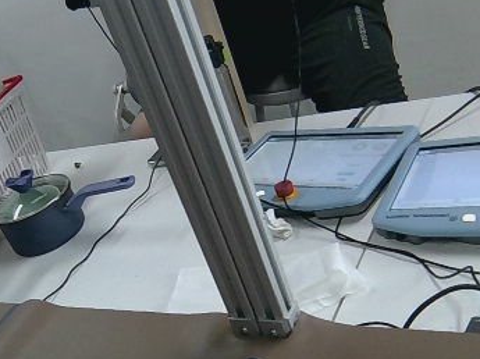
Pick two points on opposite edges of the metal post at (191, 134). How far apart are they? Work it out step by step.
Real size ≈ 6.4 cm
Endpoints: (161, 147), (230, 118)
Size in pixels = √((230 - 161)² + (147 - 118)²) = 75 px
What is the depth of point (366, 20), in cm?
136.6
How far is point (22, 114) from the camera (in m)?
1.45
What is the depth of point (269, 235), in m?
0.58
